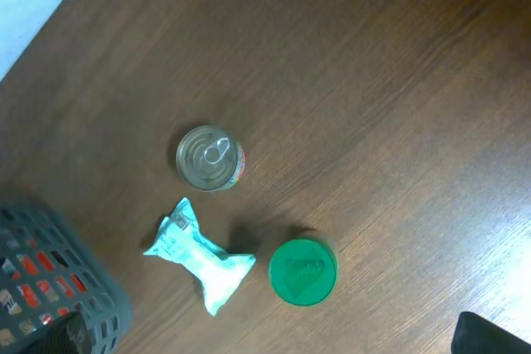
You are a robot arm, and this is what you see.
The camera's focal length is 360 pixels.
* **the green-lidded jar seen at (304, 260) along-axis offset from the fingertips:** 218 millimetres
* **required lateral move for the packet:** left
* **the packet range from camera:** 415 millimetres
* **the green-lidded jar seen at (304, 260) lateral offset relative to the gripper:** right by 29 millimetres
